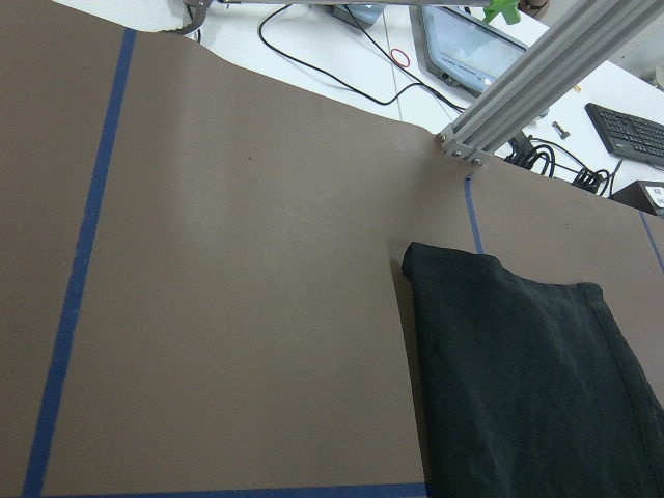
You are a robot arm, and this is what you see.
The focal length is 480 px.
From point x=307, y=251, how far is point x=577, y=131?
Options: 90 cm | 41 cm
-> 90 cm
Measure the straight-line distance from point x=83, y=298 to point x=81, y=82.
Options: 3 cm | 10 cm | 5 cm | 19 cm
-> 19 cm
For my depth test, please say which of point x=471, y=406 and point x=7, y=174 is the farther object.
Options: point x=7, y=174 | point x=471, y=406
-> point x=471, y=406
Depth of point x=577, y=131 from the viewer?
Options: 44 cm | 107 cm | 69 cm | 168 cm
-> 107 cm
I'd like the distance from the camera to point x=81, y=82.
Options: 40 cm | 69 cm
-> 40 cm
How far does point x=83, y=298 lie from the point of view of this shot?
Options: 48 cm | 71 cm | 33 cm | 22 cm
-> 33 cm
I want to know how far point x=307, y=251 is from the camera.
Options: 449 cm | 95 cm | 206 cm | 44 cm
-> 44 cm
